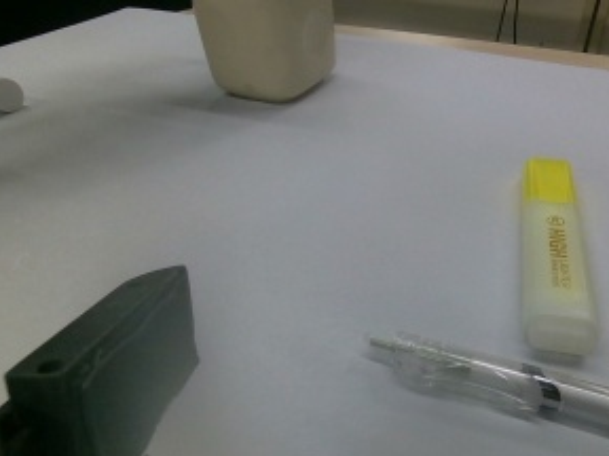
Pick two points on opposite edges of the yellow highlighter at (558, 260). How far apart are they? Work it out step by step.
True size ≈ 2.5 cm
Edge pixels: (521, 260), (588, 260)
Apparent size = 588 - 521 = 67 px
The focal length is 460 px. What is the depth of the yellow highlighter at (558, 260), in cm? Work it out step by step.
Depth = focal length * true size / apparent size = 460 * 2.5 / 67 = 17.2 cm
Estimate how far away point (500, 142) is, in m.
0.280
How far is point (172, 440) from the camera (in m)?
0.144
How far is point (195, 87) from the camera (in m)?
0.376
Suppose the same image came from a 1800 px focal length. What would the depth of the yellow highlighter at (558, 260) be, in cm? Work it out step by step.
Depth = focal length * true size / apparent size = 1800 * 2.5 / 67 = 67.2 cm
